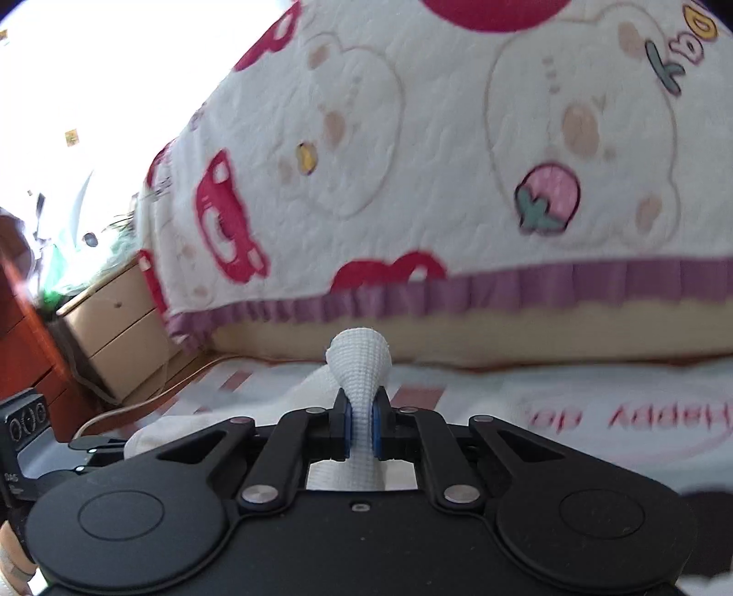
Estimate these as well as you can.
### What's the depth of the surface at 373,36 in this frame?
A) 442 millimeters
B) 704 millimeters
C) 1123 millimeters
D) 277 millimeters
D

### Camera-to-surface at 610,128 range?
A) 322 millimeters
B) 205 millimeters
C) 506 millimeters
B

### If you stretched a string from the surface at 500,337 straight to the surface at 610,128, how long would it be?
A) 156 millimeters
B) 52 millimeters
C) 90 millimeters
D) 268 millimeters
D

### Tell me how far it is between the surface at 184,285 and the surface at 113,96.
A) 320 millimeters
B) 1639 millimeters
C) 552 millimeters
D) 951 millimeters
D

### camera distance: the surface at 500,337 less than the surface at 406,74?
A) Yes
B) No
B

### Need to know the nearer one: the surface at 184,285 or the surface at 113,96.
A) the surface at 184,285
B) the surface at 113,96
A

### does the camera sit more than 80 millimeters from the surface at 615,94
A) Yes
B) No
A

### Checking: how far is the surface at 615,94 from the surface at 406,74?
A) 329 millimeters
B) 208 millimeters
B

